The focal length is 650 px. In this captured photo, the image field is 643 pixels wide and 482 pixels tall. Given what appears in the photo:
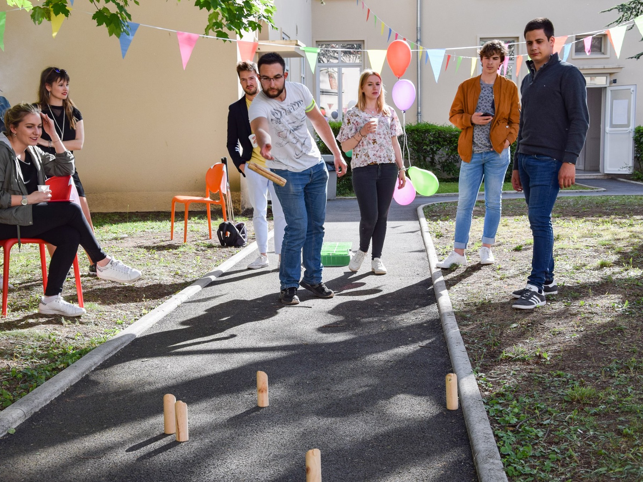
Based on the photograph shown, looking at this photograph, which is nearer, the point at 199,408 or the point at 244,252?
the point at 199,408

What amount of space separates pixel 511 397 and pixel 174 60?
1101 cm

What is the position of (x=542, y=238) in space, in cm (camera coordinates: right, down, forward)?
(180, -2, 530)

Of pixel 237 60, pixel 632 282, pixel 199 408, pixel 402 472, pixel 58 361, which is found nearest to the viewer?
pixel 402 472

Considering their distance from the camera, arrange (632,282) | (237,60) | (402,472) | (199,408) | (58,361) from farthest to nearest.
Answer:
(237,60)
(632,282)
(58,361)
(199,408)
(402,472)

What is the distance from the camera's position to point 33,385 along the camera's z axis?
4040 millimetres

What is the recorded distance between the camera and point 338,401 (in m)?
3.72

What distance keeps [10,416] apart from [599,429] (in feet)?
9.98

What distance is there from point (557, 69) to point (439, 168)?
14.5 m

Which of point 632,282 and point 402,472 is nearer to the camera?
point 402,472

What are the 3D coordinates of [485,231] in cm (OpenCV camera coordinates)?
(176, -11, 696)

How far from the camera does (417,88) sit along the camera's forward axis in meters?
20.9

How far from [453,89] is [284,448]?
1942cm

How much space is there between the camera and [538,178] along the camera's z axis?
5.20 m

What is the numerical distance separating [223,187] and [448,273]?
4.02m

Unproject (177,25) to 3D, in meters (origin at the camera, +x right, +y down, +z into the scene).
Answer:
(-2.80, -4.19, 12.70)

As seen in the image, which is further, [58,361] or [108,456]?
[58,361]

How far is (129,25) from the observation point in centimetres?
763

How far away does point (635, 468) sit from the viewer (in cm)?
280

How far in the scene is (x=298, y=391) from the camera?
390 cm

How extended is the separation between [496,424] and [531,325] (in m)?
1.70

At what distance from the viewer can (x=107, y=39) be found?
42.4 feet

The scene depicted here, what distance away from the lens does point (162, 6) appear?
41.8 feet
